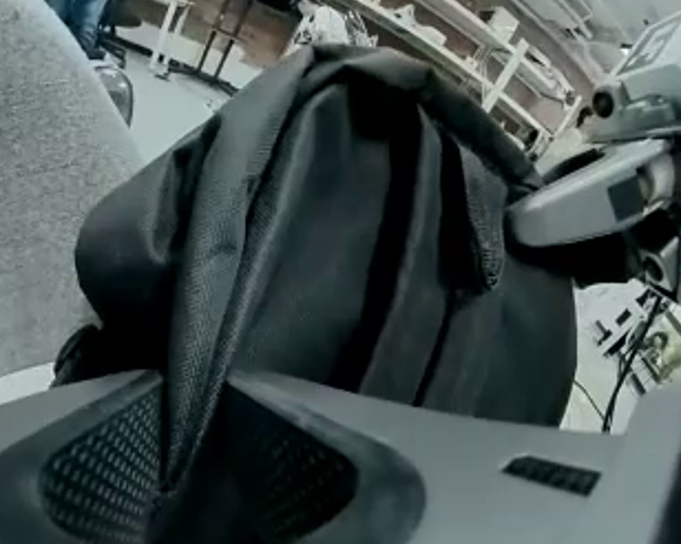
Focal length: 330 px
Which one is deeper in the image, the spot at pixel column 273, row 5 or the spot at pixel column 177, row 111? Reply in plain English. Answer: That would be the spot at pixel column 273, row 5.
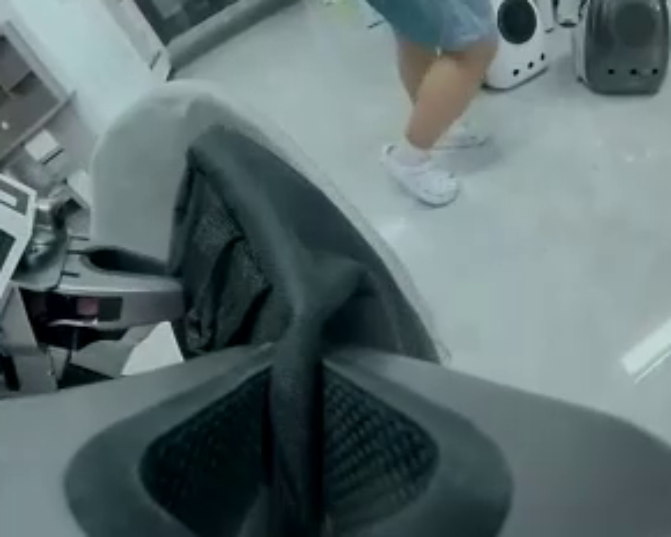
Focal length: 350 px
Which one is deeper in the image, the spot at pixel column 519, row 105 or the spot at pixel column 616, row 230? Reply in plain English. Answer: That would be the spot at pixel column 519, row 105.
